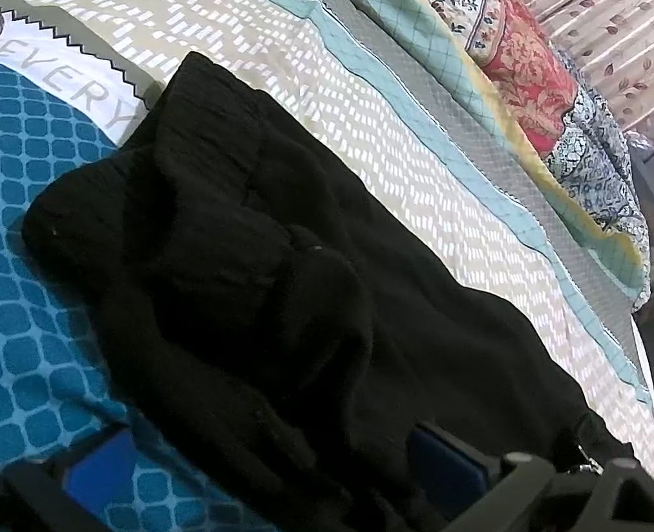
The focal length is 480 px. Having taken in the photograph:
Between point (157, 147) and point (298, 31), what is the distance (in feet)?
1.024

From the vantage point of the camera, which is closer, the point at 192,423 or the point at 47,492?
the point at 47,492

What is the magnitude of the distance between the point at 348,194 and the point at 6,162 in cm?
17.2

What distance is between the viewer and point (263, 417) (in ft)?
0.455

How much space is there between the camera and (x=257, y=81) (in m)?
0.304

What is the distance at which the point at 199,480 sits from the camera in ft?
0.454

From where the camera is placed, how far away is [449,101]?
0.646 m

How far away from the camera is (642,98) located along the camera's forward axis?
1317mm

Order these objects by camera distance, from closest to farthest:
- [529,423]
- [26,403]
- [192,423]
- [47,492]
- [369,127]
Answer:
1. [47,492]
2. [26,403]
3. [192,423]
4. [529,423]
5. [369,127]

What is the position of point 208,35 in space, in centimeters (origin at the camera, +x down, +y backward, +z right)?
(-16.0, -29.8, -7.7)

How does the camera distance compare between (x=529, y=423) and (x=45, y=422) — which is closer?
(x=45, y=422)

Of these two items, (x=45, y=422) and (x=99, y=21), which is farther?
(x=99, y=21)

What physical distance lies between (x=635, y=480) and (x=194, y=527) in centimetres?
12.5

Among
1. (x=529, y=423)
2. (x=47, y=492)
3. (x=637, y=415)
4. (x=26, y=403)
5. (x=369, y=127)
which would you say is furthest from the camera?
(x=637, y=415)

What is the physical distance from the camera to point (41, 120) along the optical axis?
0.171 meters

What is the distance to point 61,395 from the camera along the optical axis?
0.384 ft

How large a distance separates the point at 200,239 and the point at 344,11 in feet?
1.729

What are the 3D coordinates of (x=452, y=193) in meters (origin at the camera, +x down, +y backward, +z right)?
(-0.077, -0.492, 0.132)

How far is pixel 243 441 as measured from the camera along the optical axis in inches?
5.38

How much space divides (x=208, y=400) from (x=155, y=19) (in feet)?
0.830

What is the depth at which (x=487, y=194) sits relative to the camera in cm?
58.8

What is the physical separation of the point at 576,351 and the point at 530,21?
669 mm

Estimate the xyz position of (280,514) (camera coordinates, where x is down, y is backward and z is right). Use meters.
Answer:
(0.081, -0.143, -0.014)
